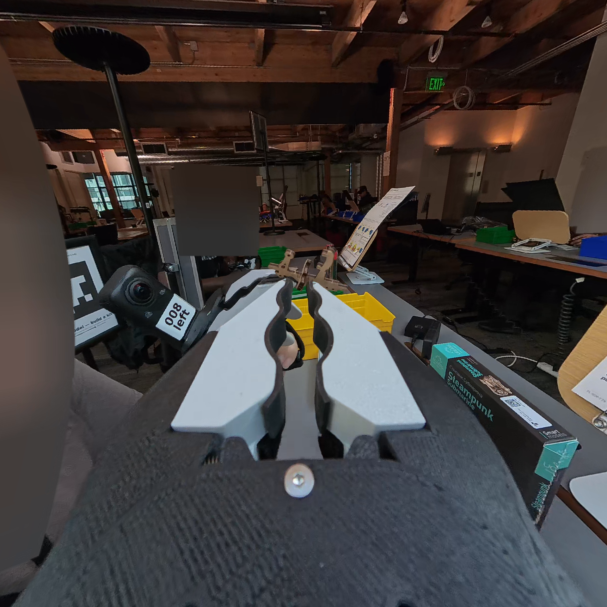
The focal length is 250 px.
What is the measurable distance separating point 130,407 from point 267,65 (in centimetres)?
546.9

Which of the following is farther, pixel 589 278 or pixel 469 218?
pixel 469 218

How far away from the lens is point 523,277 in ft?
5.723

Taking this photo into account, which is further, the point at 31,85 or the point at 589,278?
the point at 31,85

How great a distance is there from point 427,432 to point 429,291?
3417mm

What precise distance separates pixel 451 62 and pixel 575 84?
2.498m

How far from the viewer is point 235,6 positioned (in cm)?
271.1

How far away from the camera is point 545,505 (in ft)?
0.883

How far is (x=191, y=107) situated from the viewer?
417.9cm

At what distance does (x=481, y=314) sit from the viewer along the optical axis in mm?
2386

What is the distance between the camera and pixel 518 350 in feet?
6.266

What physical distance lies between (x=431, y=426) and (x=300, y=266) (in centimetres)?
172.8

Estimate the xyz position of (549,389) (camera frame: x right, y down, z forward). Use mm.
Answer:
(1479, 515, 1528)

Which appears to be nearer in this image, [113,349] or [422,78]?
[113,349]

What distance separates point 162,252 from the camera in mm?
879

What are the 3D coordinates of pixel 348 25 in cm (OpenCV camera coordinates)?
(61.7, -380.4, 348.8)

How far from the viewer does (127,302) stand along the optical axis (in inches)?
8.67
